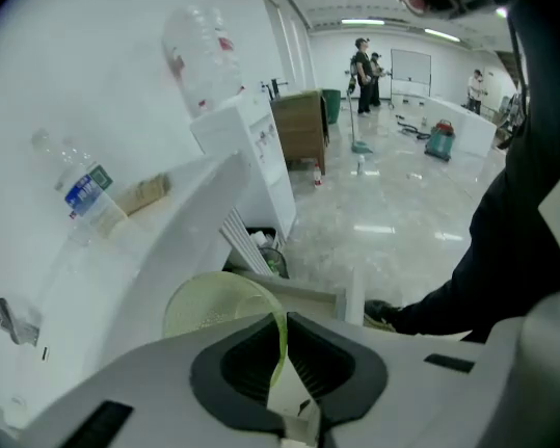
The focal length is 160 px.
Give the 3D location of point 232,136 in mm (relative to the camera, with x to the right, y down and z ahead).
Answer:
(-205, -379, 622)

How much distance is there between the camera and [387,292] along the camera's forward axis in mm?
699

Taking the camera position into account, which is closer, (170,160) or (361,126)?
(170,160)

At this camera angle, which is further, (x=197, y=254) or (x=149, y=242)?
(x=197, y=254)

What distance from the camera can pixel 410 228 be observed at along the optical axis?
92.1 cm

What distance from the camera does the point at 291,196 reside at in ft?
3.642

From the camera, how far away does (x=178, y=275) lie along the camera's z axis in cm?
12.3

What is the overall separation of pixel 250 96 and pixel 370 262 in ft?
3.498

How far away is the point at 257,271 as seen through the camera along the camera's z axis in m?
0.351

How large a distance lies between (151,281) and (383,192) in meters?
1.533

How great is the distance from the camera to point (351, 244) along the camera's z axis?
3.134ft

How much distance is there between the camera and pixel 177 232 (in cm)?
12.3

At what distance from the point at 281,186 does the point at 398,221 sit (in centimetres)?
88.1

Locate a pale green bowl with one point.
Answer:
[209, 304]

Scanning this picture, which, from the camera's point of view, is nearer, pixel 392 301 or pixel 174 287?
pixel 174 287

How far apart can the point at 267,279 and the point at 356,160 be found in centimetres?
182.8

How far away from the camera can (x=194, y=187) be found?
144 mm

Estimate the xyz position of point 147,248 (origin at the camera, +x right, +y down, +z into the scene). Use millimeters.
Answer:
(-105, 18, 101)
